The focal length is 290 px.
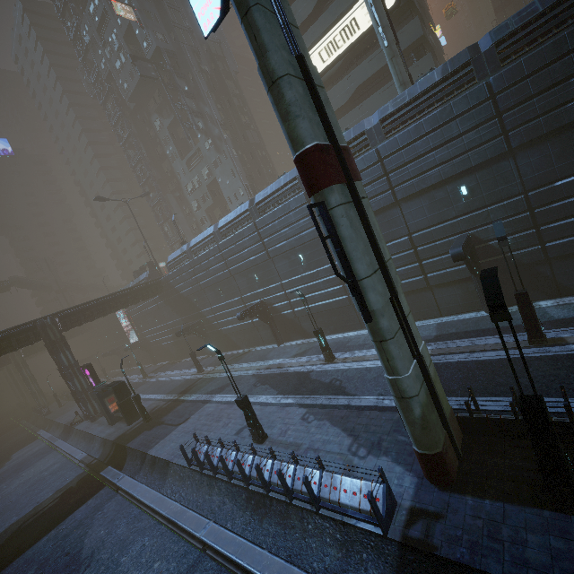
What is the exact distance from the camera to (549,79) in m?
13.0

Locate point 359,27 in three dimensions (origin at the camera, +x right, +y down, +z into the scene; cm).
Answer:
(651, -2342, 2589)

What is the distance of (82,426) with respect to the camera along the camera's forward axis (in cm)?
3075

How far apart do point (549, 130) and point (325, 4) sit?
26.6 m

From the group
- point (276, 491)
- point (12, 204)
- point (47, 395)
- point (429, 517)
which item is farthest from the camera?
point (12, 204)

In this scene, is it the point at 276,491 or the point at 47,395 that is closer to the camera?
the point at 276,491

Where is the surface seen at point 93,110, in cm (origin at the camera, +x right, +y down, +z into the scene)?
(-4558, -4156, 6769)

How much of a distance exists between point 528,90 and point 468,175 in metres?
4.12

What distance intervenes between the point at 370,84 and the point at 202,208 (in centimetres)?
3276

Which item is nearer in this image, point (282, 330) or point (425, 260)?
point (425, 260)

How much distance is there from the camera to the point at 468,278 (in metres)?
17.7

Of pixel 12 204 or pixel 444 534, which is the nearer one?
pixel 444 534

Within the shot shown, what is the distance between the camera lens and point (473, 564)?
6418 millimetres

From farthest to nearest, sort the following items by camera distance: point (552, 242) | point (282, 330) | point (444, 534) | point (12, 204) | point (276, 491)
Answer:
point (12, 204), point (282, 330), point (552, 242), point (276, 491), point (444, 534)

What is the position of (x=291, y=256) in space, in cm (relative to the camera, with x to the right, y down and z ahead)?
(35, -263, 2511)

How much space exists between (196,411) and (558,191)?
25.6 metres

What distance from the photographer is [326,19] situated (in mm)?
27469

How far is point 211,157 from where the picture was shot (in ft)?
149

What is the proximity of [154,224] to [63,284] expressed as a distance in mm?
25472

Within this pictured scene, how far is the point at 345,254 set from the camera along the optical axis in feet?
24.8

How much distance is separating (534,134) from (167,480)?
2599 centimetres

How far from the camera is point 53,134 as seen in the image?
242ft

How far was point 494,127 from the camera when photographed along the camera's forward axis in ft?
47.8
